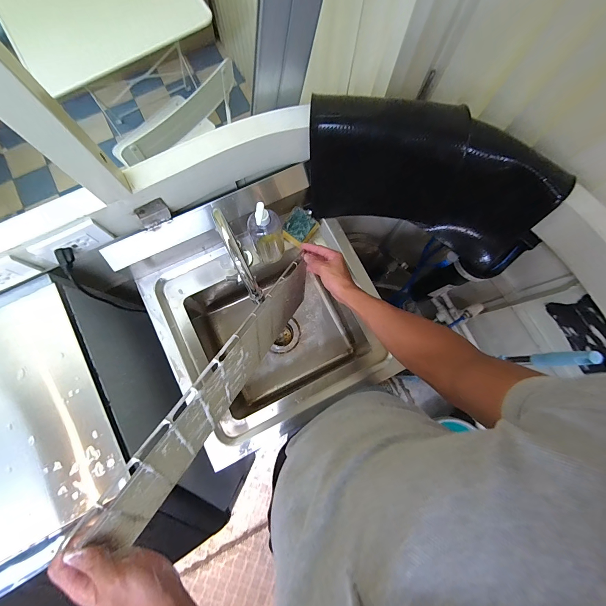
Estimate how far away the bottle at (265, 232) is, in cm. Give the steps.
Opposite edges: (256, 204), (279, 260)
Physical span ≈ 13.1 cm
Span in pixels = √((279 − 256)² + (260 − 204)²) = 61 px
Focal length ≈ 300 px
Distance = focal length × physical span ÷ span in pixels = 300 × 13.1 ÷ 61 = 64.4 cm
